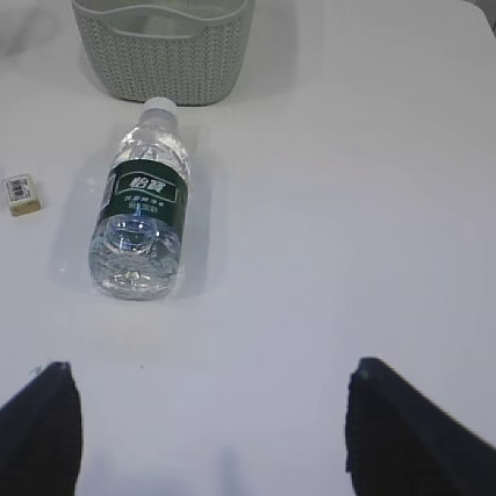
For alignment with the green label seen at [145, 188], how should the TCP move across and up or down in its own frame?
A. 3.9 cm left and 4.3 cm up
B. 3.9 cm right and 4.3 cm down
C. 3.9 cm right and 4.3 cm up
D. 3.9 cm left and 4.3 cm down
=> D
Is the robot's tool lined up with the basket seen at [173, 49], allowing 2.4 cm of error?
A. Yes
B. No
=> B
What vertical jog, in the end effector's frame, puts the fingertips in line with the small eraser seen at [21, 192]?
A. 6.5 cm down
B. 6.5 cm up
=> A
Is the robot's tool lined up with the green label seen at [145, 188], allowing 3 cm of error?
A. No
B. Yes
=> A
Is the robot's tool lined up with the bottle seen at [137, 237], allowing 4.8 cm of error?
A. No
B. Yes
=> A
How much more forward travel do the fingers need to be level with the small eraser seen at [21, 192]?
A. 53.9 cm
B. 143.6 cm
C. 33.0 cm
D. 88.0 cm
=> C
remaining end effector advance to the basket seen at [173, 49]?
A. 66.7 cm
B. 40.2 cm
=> B
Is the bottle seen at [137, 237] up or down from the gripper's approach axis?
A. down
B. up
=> A
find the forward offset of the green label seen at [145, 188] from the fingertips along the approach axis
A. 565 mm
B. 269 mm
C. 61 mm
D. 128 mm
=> B
